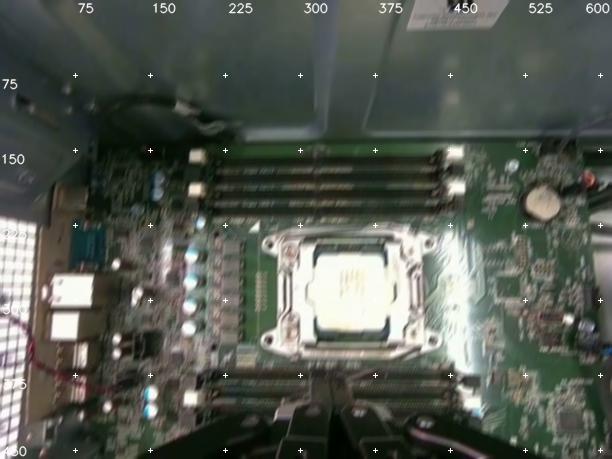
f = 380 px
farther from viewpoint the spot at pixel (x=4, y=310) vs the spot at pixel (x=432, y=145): spot at pixel (x=432, y=145)
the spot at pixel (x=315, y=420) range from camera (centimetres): 10.1
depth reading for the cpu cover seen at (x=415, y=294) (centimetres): 21.5
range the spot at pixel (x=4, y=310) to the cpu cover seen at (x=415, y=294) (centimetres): 20.7
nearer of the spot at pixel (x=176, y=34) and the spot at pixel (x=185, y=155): spot at pixel (x=176, y=34)
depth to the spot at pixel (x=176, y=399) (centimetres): 21.5
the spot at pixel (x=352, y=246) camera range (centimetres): 21.9
